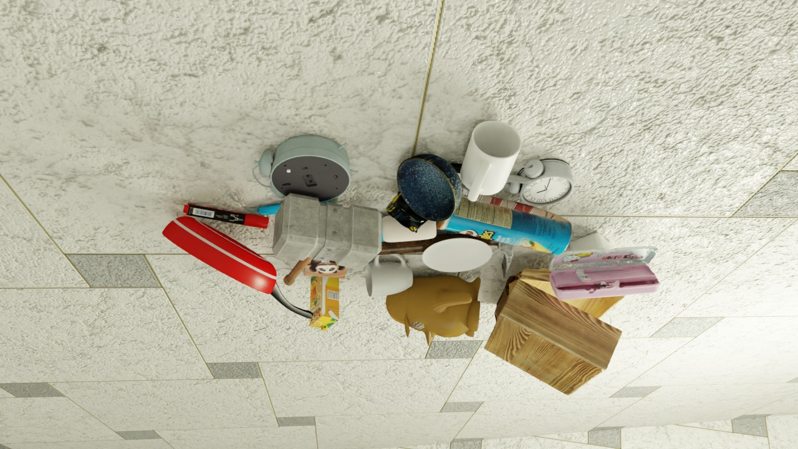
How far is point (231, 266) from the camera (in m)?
1.010
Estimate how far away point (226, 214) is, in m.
1.002
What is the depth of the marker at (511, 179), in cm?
92.6
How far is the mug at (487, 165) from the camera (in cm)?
86.1
